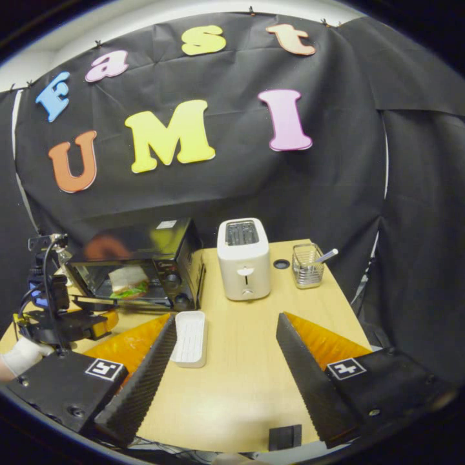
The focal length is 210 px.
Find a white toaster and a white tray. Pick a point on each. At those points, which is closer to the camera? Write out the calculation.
White toaster: at (244, 265), depth ≈ 47.5 cm
White tray: at (190, 339), depth ≈ 40.6 cm
Depths: 40.6 < 47.5
Closer to the camera: white tray
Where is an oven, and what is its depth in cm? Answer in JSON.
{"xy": [139, 261], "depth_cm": 42.9}
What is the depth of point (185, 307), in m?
0.484
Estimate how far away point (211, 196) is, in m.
0.826
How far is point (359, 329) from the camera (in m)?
0.349
